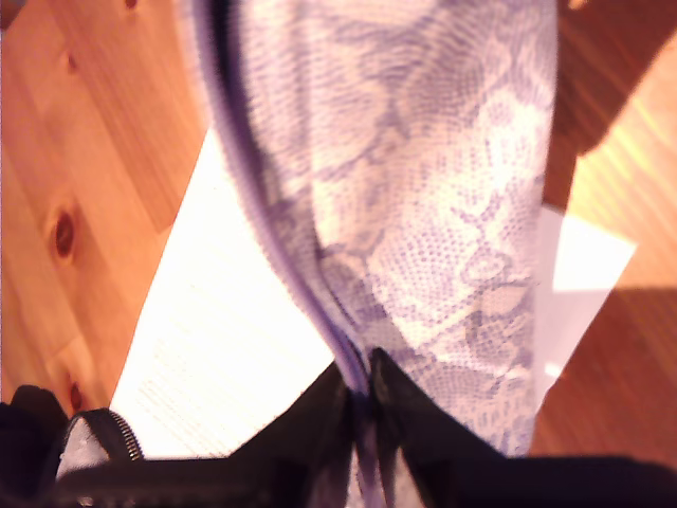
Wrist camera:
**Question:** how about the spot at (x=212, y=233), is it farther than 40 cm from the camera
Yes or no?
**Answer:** No

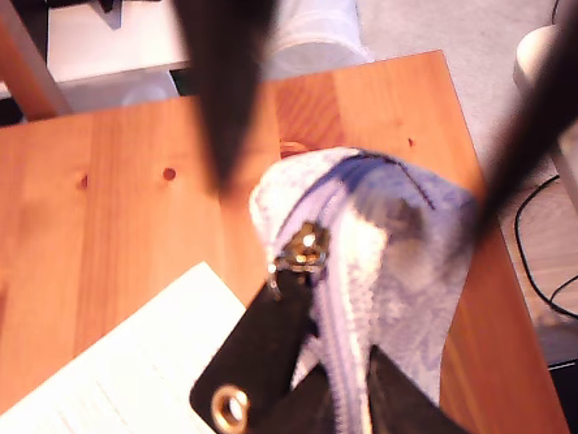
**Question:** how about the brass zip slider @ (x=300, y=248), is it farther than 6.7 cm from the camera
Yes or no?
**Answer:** Yes

